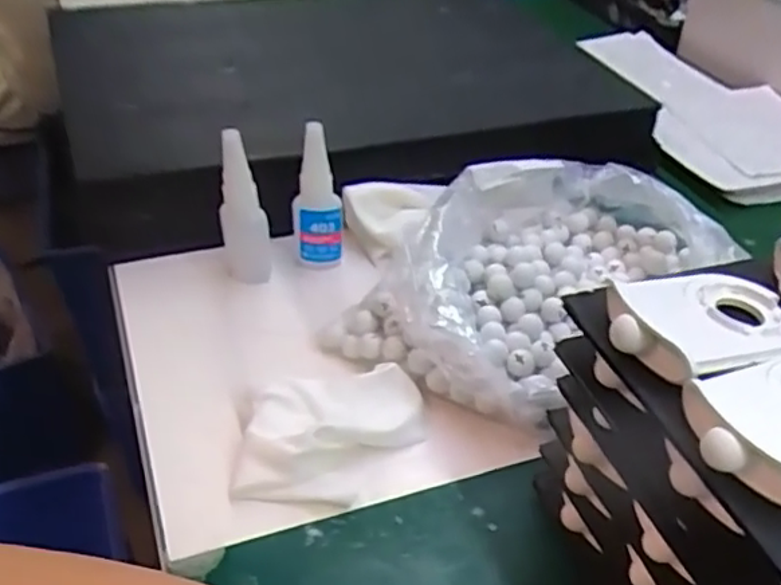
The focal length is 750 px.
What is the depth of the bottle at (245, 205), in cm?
49.5
